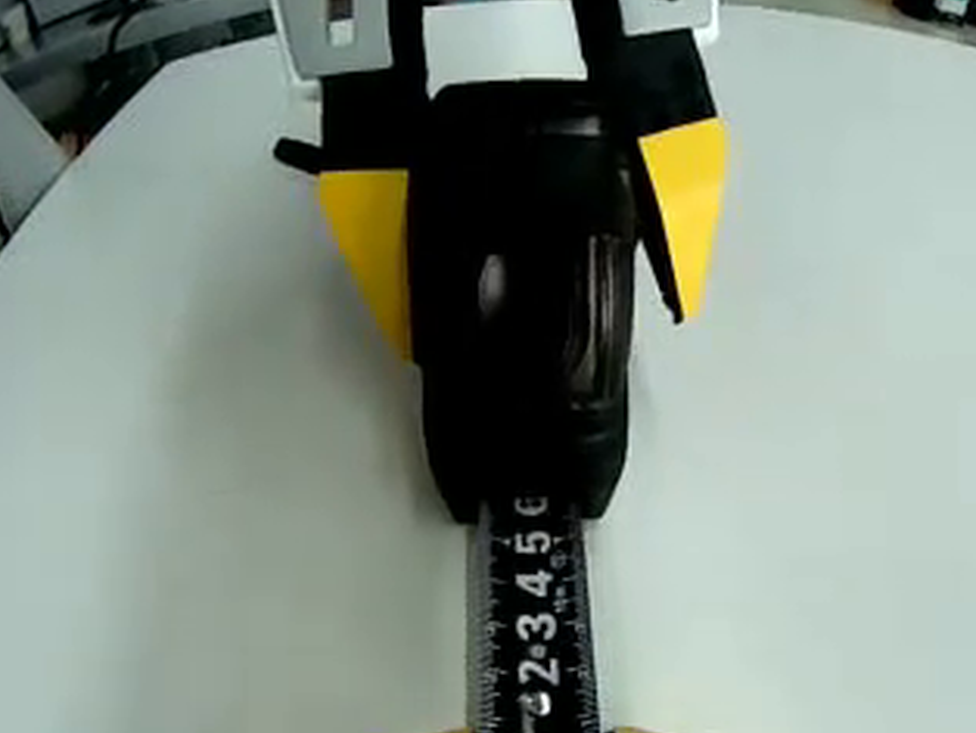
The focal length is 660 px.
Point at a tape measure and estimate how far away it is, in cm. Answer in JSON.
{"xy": [533, 697], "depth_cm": 11.7}
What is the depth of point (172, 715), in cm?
12.4
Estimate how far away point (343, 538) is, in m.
0.15
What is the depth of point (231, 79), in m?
0.37
